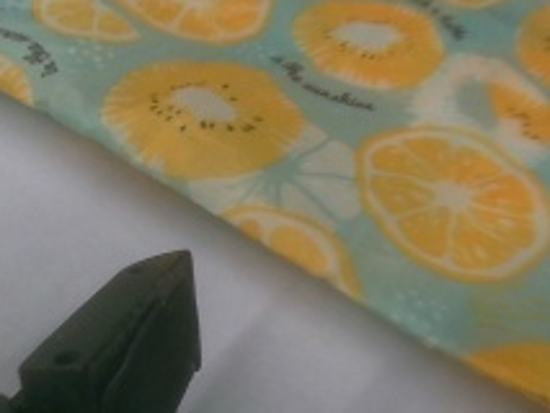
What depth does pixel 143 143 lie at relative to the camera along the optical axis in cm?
15.0

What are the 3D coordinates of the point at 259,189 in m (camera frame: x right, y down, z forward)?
(-0.003, -0.004, 0.144)

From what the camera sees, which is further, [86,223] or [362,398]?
[86,223]

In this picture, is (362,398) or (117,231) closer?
(362,398)

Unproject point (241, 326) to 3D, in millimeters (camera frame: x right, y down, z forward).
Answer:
(-7, 27, 128)

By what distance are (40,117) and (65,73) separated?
0.014 meters

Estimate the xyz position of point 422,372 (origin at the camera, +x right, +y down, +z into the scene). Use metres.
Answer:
(0.033, 0.038, 0.121)

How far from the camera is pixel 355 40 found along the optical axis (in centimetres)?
18.4

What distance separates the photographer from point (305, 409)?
0.117 m

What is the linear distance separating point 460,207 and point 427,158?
18 mm

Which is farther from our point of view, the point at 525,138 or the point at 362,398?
the point at 525,138

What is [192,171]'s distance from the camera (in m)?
0.146

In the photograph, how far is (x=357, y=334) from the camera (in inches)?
4.99

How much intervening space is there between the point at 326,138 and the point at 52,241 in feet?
0.244

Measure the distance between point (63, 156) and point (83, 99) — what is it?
0.016 meters

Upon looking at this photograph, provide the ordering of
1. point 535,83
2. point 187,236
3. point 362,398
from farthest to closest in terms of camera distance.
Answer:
point 535,83 > point 187,236 > point 362,398

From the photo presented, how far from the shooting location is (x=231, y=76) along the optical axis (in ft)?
0.557

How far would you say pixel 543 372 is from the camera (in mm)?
112

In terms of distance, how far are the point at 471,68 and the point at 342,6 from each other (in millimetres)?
49

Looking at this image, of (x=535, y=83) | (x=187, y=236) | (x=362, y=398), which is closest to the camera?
(x=362, y=398)

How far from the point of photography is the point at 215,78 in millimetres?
168

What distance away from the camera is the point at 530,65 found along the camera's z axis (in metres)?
0.180

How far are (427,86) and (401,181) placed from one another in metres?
0.042
